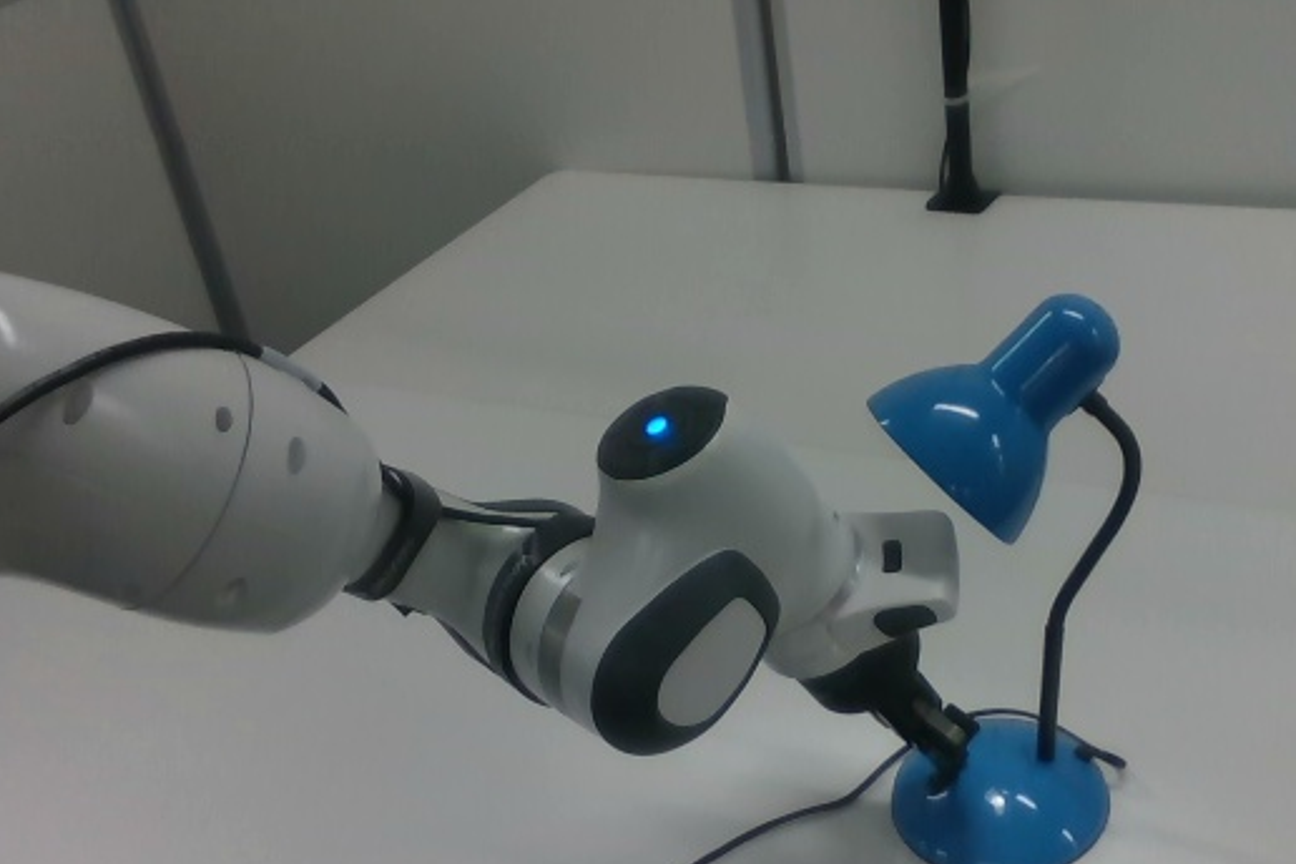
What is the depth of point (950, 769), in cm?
97.0
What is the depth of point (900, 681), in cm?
86.4
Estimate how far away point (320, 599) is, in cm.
60.3
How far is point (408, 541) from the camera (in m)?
0.750
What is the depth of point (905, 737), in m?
0.917
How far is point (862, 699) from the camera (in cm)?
86.1
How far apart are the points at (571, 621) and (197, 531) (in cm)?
22.2
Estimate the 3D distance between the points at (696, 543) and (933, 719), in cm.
22.5
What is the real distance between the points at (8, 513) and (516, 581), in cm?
29.3
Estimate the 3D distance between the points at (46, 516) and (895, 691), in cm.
48.2
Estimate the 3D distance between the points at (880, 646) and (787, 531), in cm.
11.8
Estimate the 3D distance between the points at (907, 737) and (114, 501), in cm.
51.9
